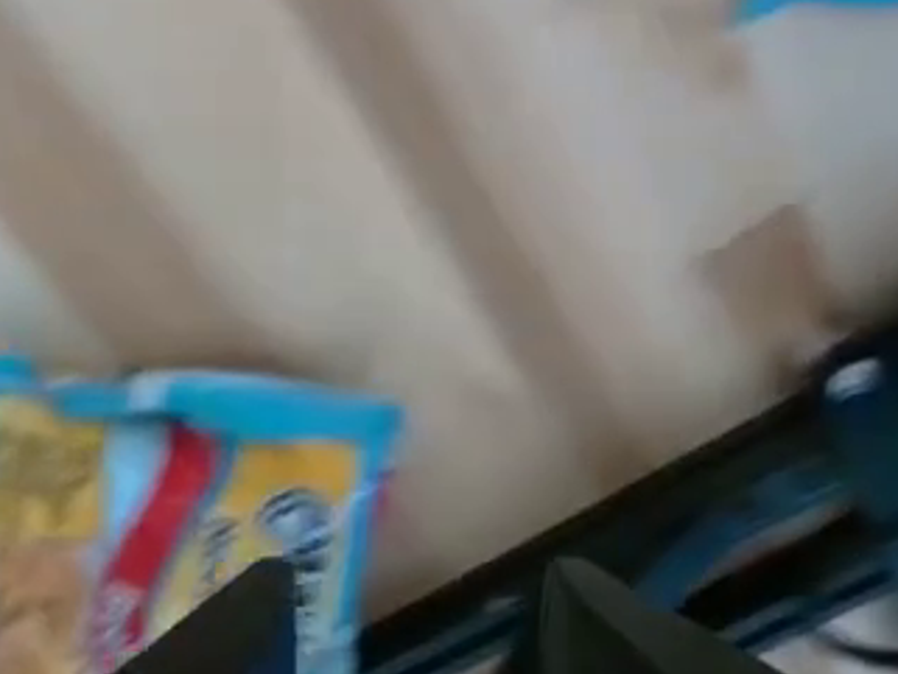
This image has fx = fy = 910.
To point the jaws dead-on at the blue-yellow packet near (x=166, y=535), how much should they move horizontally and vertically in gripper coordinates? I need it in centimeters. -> Left 5.7 cm; down 5.1 cm.
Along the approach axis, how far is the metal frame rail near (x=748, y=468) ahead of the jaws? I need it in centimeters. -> 14.8 cm.
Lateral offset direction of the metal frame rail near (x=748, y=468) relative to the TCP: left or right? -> Right.
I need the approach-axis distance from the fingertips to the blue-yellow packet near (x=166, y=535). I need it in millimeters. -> 121 mm.
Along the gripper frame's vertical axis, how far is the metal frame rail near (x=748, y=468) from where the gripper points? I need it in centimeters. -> Down 4.2 cm.
